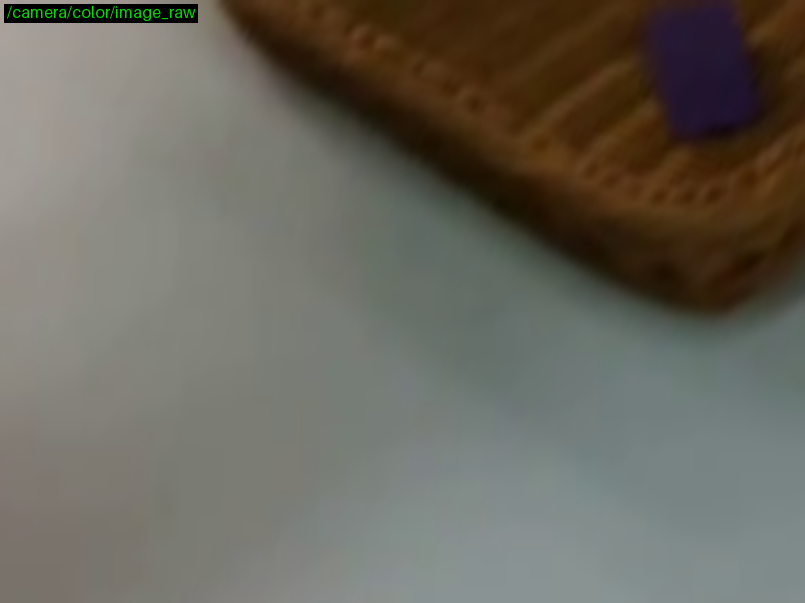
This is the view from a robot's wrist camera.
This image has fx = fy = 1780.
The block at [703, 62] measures 3.2 cm across.
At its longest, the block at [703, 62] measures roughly 4.7 cm.
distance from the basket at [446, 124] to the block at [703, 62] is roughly 10.2 cm
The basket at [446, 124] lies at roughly 51.3 cm from the camera.
